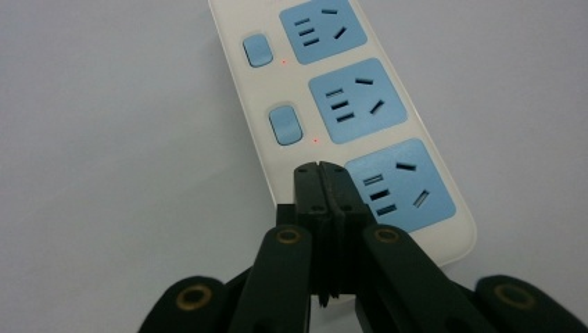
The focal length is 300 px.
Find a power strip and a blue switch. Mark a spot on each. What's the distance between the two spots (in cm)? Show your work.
Power strip: pixel (329, 110), depth ≈ 13.1 cm
Blue switch: pixel (282, 114), depth ≈ 13.3 cm
Gap in the image plane ≈ 2.1 cm
Depth gap = 13.3 − 13.1 = 0.2 cm
Total distance = √(gap in the image plane² + depth gap²) = √(2.1² + 0.2²) = 2.1 cm
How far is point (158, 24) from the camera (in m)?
0.193
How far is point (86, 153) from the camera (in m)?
0.170
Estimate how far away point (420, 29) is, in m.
0.176
